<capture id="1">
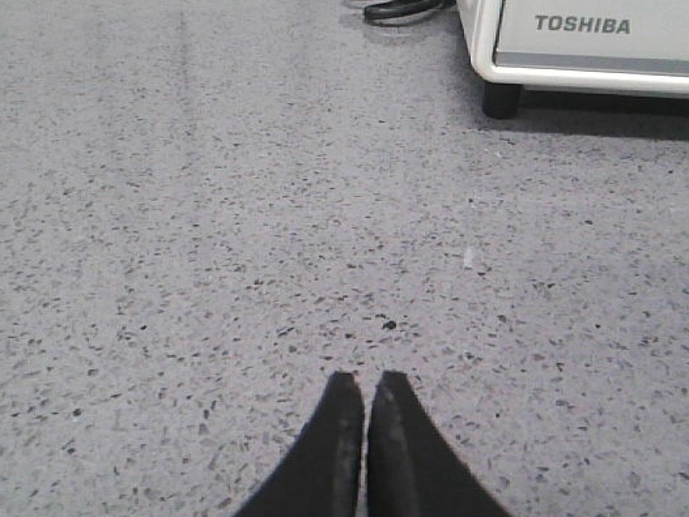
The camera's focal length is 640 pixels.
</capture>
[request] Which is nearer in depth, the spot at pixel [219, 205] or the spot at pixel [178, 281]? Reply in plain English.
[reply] Looks like the spot at pixel [178, 281].
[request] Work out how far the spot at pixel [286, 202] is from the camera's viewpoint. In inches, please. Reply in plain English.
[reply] Roughly 9.9 inches from the viewpoint.
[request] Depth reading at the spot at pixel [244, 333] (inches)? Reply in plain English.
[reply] The spot at pixel [244, 333] sits about 7.6 inches away.
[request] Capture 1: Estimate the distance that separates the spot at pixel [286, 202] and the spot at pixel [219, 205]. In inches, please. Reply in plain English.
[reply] It comes to 1.0 inches.
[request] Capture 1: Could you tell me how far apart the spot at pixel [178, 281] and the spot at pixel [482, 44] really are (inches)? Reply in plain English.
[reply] About 6.6 inches, straight-line.
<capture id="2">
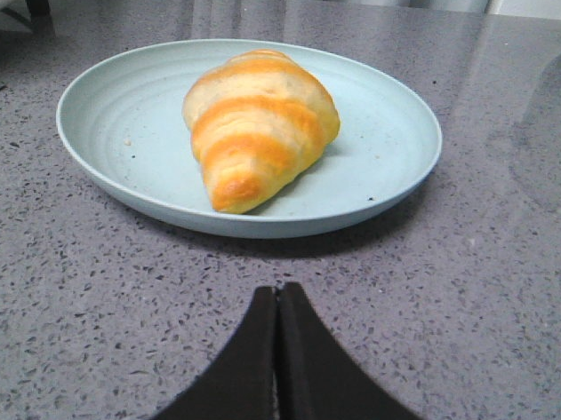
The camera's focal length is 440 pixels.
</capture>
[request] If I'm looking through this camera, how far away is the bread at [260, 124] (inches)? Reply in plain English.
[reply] Looks like 7.9 inches.
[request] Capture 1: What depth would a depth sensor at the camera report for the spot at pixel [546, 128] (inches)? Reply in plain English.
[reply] 12.1 inches.
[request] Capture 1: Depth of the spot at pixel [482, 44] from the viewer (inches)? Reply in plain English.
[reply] The camera is 11.0 inches from the spot at pixel [482, 44].
